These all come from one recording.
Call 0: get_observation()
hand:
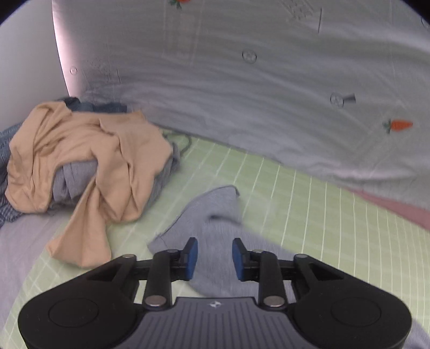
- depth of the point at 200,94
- 16 in
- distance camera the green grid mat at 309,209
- 14 in
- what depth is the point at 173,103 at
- 18 in
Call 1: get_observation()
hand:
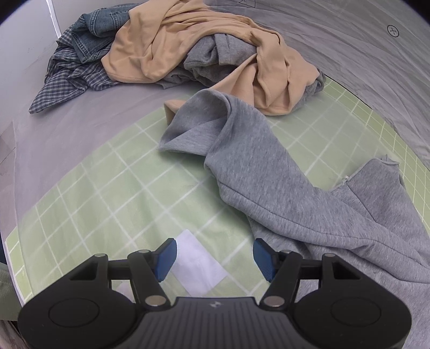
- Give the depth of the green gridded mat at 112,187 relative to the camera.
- 8 in
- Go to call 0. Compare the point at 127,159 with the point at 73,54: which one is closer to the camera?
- The point at 127,159
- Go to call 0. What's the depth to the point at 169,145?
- 14 in
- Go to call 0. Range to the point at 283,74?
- 12 in
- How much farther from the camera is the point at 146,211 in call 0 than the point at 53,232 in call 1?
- 6 in
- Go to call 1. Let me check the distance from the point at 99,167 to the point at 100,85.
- 8 in
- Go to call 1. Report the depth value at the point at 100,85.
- 11 in
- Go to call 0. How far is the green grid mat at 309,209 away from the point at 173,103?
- 15 in
